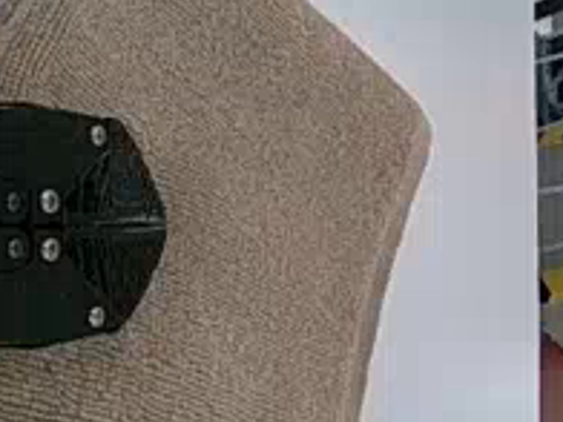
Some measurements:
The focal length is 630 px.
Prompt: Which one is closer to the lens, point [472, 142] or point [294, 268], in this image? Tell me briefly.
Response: I'd say point [294, 268].

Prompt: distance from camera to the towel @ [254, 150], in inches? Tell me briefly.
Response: I'd estimate 10.2 inches.

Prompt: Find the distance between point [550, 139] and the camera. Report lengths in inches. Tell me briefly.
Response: Point [550, 139] sits about 91.5 inches away.

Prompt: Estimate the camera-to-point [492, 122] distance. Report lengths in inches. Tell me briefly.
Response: Roughly 17.3 inches.

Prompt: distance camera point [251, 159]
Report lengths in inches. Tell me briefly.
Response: I'd say 10.1 inches.

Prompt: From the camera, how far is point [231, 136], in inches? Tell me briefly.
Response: It's about 10.0 inches away.

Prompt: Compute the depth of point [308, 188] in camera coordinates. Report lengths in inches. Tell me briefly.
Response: That's 10.8 inches.

